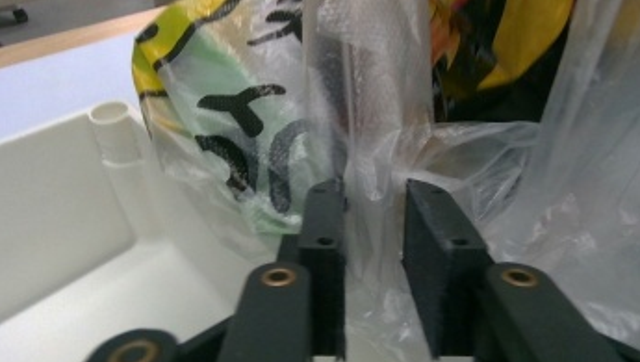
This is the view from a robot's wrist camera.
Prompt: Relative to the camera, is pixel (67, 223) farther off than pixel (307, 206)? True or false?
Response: true

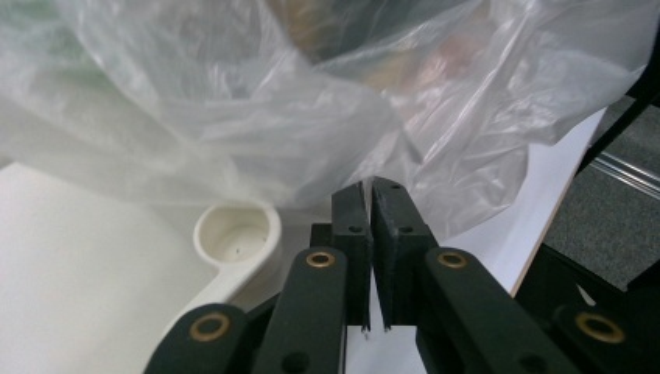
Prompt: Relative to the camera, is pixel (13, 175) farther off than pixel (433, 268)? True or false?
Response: true

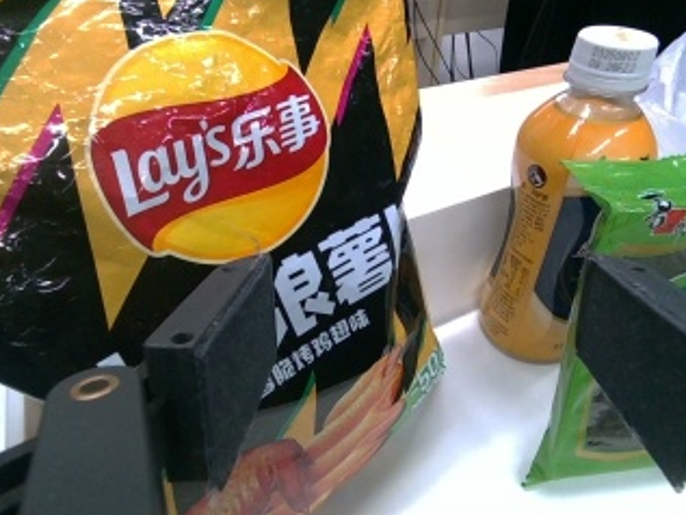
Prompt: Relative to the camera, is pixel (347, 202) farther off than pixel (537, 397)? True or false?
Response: false

